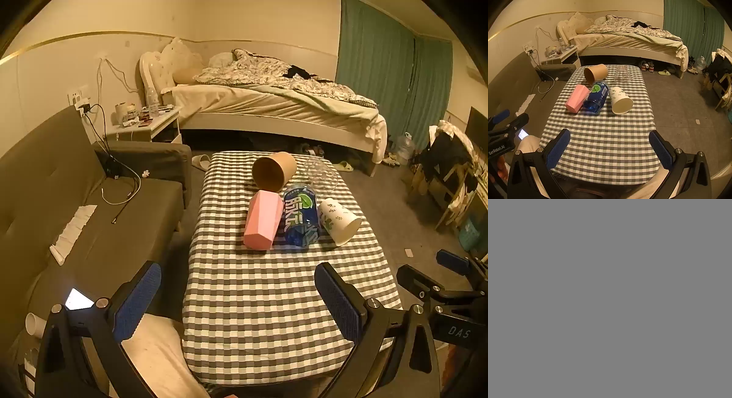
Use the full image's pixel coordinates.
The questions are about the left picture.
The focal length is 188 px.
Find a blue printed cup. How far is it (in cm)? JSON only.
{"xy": [301, 214], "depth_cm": 30.3}
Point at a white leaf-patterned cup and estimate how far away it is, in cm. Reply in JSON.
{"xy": [338, 220], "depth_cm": 30.9}
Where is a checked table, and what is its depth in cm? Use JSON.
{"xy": [274, 306], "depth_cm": 25.3}
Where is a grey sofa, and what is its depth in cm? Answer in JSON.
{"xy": [75, 199], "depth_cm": 62.6}
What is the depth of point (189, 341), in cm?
20.9
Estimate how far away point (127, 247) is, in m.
0.55
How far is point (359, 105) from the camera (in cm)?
109.8
